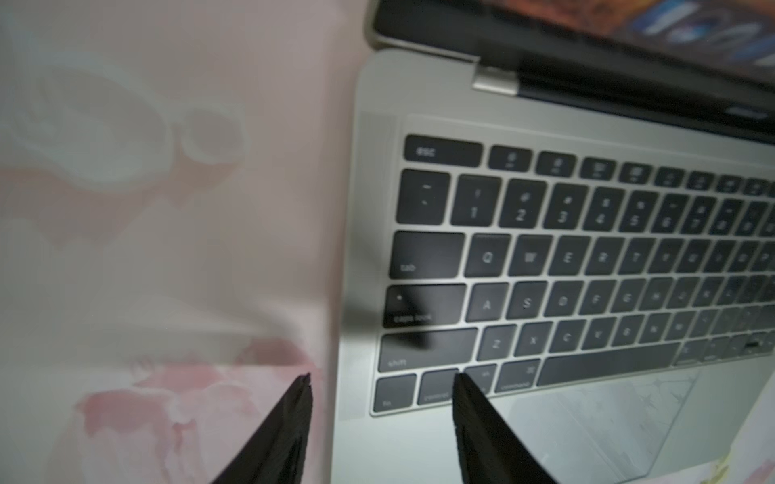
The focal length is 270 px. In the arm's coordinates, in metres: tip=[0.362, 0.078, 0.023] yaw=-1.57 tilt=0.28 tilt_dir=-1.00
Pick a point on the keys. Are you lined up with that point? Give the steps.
Keys: pixel (602, 257)
Going straight down, the gripper lands at: (379, 378)
Error right in the picture ≈ 0.091 m
Error up in the picture ≈ 0.037 m
Picture right, in the arm's axes = (cos(yaw), sin(yaw)) = (cos(-1.57), sin(-1.57)) = (0.001, -1.000)
Picture up, in the arm's axes = (-sin(yaw), cos(yaw)) = (1.000, 0.001)
Move = error right × picture right + error up × picture up = 0.091 × (0.001, -1.000) + 0.037 × (1.000, 0.001) = (0.037, -0.091) m
Goal = tip + move = (0.362, 0.078) + (0.037, -0.091) = (0.399, -0.013) m
Distance to move = √(0.037² + (-0.091)²) = 0.098 m
Lined up (within 0.02 m)? 0.098 ≥ 0.02, so no
